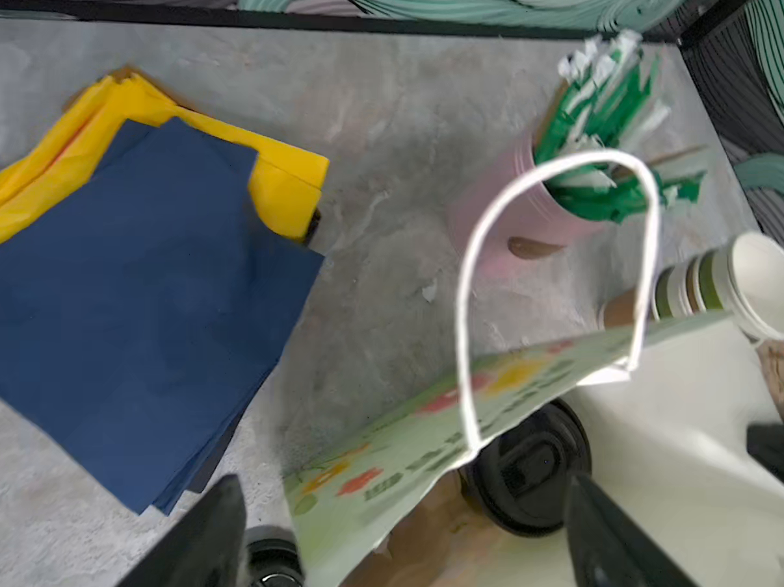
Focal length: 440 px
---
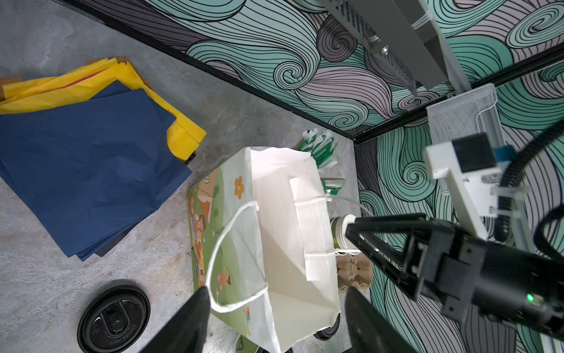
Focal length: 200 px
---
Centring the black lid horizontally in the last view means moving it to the right.
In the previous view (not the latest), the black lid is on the right.
